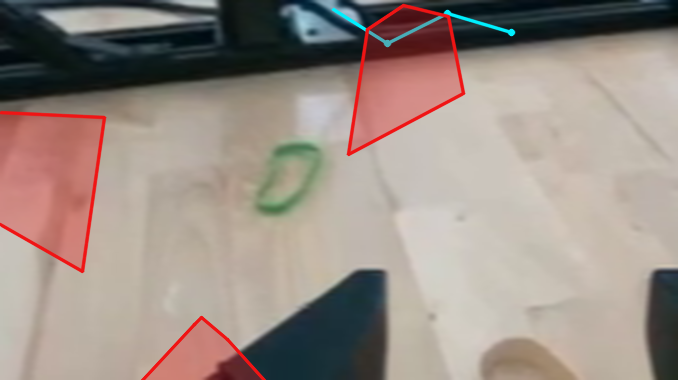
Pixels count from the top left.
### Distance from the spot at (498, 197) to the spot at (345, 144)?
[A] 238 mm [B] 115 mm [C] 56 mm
B

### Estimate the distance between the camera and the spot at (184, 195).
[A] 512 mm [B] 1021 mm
A

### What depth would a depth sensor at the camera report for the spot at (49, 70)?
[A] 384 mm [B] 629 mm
B

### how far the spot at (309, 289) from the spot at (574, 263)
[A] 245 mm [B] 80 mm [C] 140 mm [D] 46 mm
C

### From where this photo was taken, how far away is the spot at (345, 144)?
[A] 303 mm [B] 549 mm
B

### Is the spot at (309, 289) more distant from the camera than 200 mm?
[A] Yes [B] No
A

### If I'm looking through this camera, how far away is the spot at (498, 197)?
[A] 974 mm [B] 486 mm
B

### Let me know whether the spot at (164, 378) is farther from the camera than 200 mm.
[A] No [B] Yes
B

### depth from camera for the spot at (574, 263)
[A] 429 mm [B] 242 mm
A

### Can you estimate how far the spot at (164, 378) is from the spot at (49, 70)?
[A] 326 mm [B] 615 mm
A

